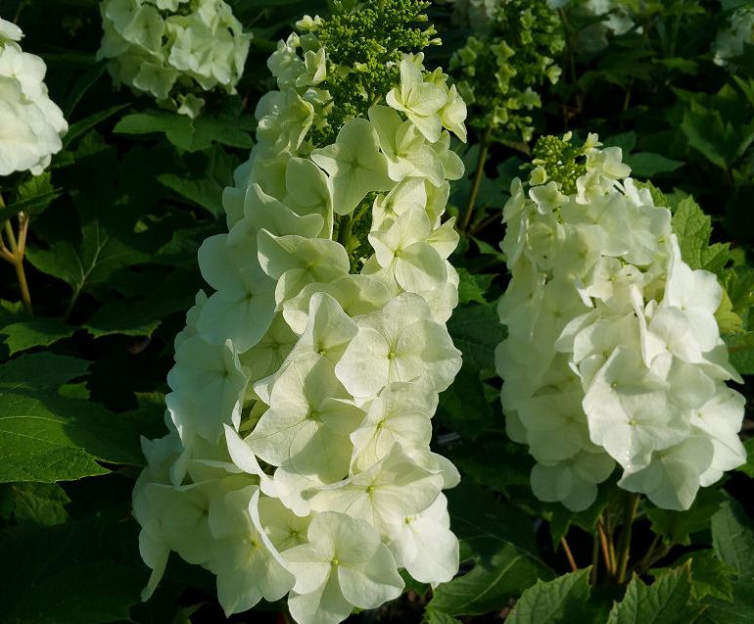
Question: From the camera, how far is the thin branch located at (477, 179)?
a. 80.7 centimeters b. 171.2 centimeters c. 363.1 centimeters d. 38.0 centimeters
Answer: a

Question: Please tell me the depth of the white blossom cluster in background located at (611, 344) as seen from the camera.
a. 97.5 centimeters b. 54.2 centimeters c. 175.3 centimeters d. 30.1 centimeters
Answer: b

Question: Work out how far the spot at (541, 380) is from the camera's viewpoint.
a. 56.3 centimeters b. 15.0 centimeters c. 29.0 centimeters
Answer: a

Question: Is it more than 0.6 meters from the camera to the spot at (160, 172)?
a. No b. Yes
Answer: b

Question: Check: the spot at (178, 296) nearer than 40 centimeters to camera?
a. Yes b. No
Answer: b

